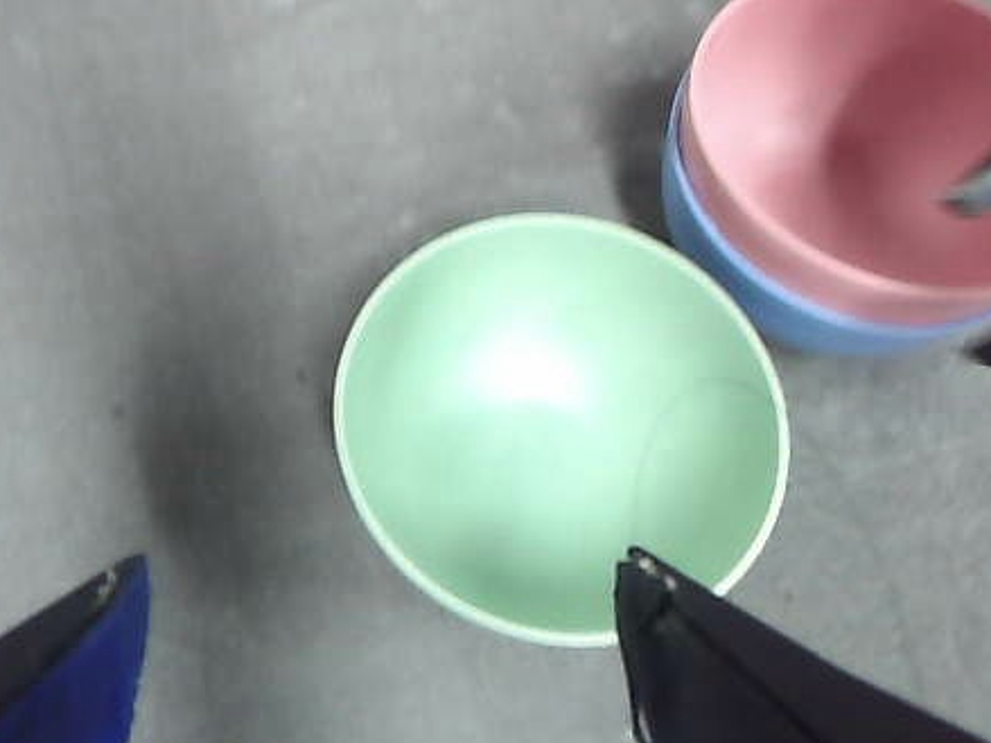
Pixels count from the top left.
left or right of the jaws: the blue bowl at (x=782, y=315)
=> Right.
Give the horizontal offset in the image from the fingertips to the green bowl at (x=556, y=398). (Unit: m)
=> Estimate: 0.07 m to the right.
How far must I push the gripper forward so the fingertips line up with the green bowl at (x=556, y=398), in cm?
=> That'd be 27 cm.
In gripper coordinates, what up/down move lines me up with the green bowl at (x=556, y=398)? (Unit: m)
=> The gripper should go 0.08 m down.
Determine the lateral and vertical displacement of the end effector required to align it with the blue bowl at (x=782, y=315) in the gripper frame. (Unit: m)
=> It's 0.14 m to the right and 0.04 m down.
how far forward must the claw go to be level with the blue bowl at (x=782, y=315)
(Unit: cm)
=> Estimated 24 cm.
